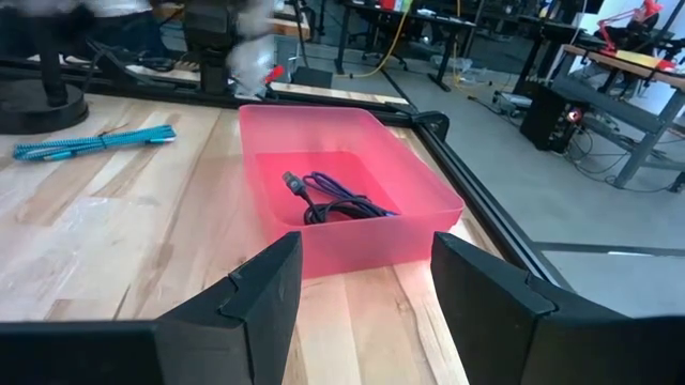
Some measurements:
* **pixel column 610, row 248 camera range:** 193 cm
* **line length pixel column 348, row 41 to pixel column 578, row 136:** 317 cm
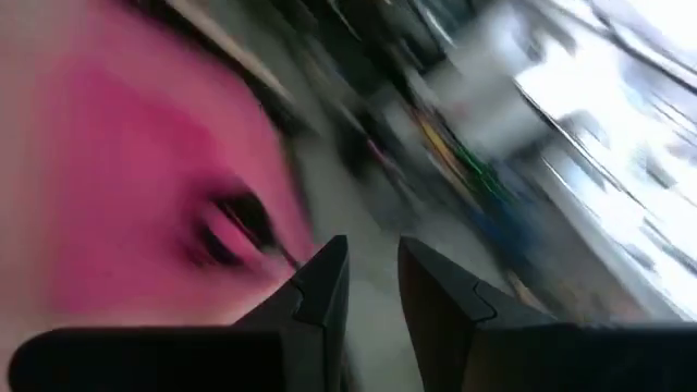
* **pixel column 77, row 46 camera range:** 32 cm
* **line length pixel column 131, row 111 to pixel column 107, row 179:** 9 cm
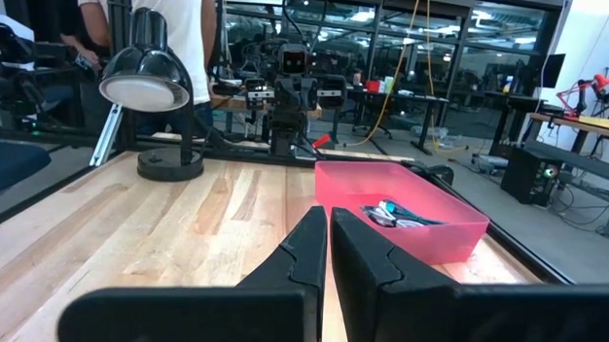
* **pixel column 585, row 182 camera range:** 307 cm
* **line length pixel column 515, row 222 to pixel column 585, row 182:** 115 cm
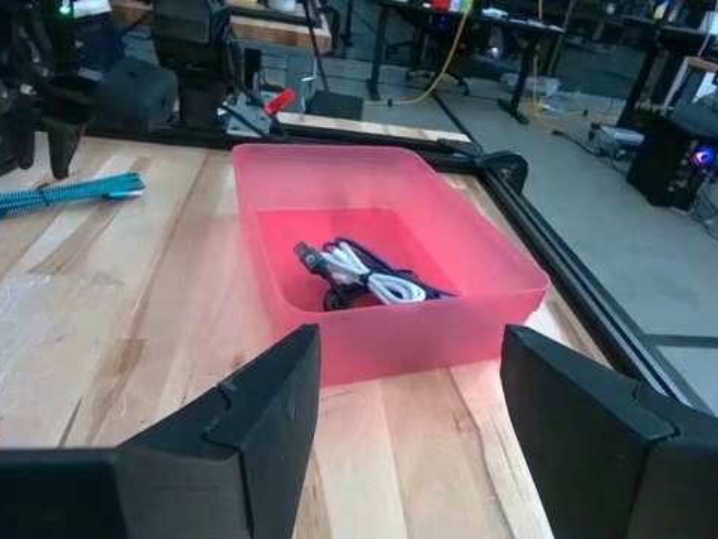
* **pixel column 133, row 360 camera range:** 31 cm
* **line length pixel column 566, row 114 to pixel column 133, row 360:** 514 cm
